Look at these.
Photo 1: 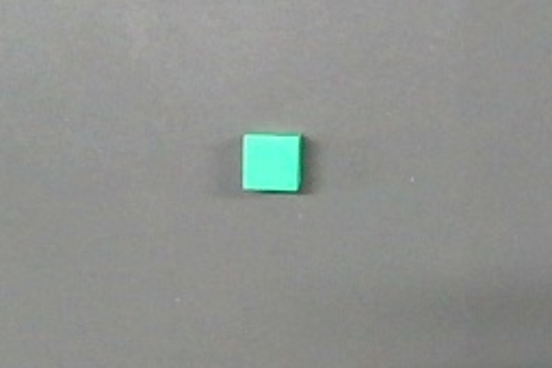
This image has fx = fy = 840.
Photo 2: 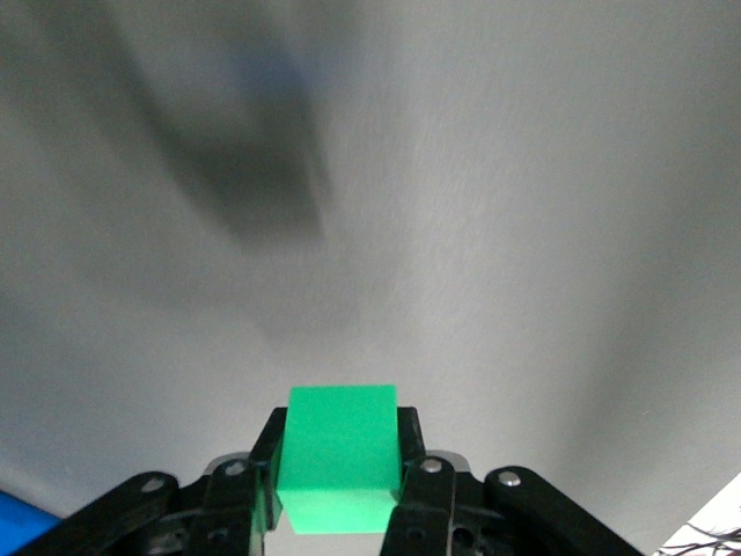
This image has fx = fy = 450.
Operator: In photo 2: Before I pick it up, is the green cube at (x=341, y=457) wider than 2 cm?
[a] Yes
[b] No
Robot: a
